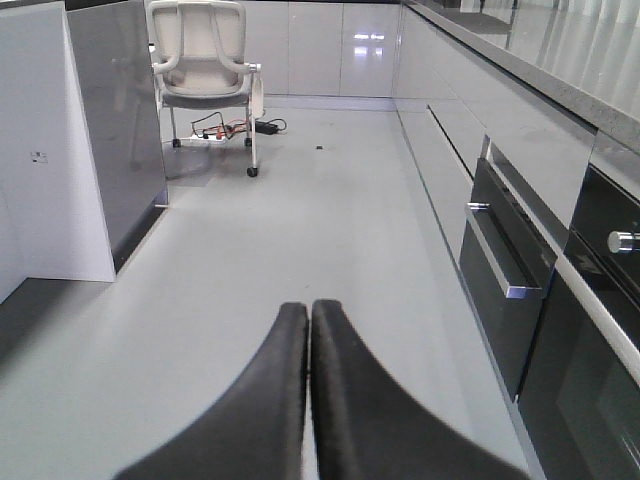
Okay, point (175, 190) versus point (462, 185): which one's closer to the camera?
Point (462, 185).
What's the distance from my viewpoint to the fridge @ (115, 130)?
Approx. 5.6 feet.
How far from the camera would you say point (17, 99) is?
Approx. 4.8 feet.
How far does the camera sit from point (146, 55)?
Approx. 6.3 feet.
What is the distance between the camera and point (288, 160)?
Approx. 9.3 feet.
